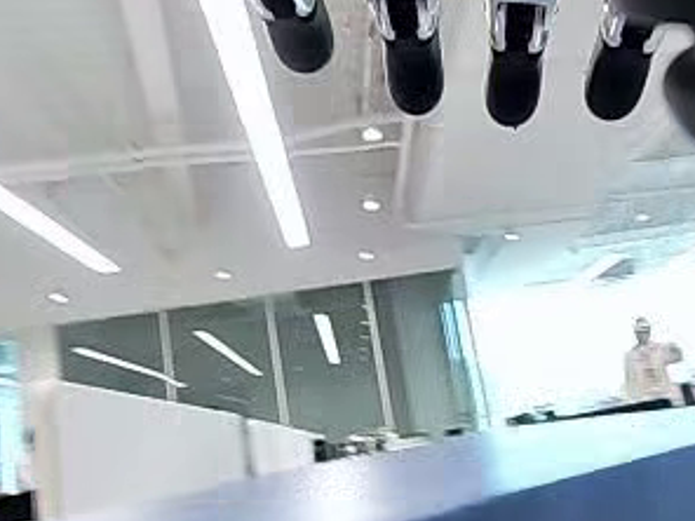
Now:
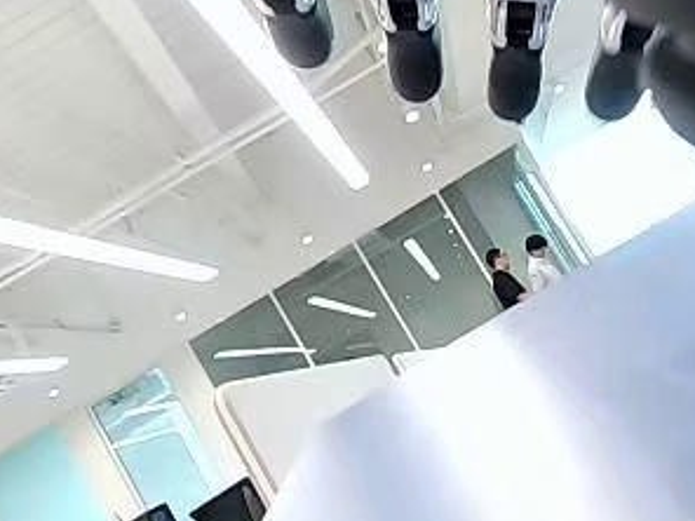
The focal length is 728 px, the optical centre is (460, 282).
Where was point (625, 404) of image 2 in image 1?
[288, 499]
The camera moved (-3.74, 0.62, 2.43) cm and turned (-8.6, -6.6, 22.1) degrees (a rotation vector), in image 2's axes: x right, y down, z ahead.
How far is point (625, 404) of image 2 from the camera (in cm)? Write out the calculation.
In image 1: (288, 499)
Lens distortion: small
With the camera's turn undone = (288, 499) rotated by (8.6, 6.6, -22.1) degrees = (446, 415)
Disparity in x = 446 - 625 = -179 px
Pixels from centre = 446 - 460 = -14 px
Depth = (focal length * move right - pixels from centre * move ahead) / disparity = (728 * (-3.74) - (-14) * 2.43) / (-179) = (-2722.72 - (-34.02)) / (-179) = -2688.7 / (-179) = 15.0 cm
